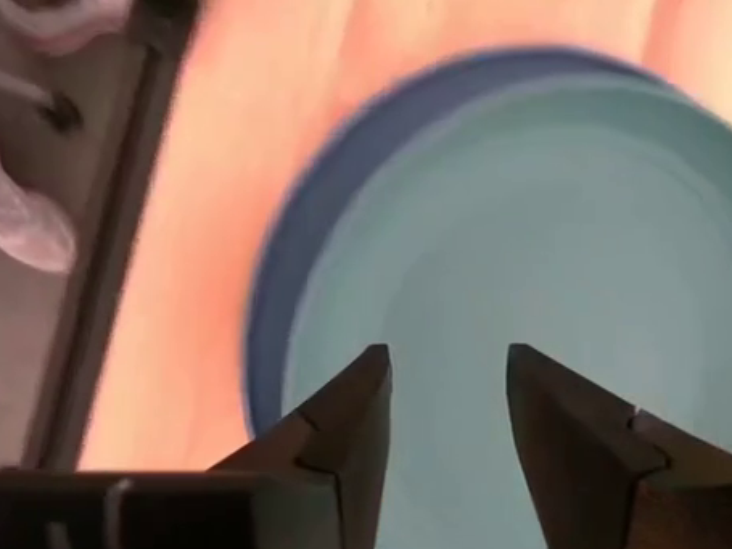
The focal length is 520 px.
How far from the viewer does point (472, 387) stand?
0.231m

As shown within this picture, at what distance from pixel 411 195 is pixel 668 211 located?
12.6cm

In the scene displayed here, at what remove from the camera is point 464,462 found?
232 mm

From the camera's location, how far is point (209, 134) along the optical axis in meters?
0.211

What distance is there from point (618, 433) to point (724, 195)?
0.219 meters

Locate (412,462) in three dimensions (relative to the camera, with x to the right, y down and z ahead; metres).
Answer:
(0.021, 0.082, 0.227)

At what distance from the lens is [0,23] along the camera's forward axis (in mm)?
201

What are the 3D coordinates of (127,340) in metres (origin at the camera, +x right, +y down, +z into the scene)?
(-0.092, 0.026, 0.211)

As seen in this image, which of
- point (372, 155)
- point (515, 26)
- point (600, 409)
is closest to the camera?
point (600, 409)

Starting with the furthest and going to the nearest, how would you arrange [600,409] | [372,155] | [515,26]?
[515,26] → [372,155] → [600,409]

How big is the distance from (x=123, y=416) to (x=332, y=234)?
11.0 centimetres

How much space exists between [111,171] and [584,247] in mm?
201

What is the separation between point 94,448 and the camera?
0.212m

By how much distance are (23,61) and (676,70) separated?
0.283m

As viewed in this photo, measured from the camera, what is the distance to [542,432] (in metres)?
0.086

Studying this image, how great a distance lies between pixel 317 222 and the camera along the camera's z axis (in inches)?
7.96

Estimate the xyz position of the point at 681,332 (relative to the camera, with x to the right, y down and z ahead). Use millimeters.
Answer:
(154, 28, 242)

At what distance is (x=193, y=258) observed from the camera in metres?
0.213

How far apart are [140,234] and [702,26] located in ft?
0.909

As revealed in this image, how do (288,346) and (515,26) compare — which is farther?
(515,26)

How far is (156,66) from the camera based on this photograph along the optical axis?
0.676ft

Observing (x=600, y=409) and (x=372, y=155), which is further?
(x=372, y=155)
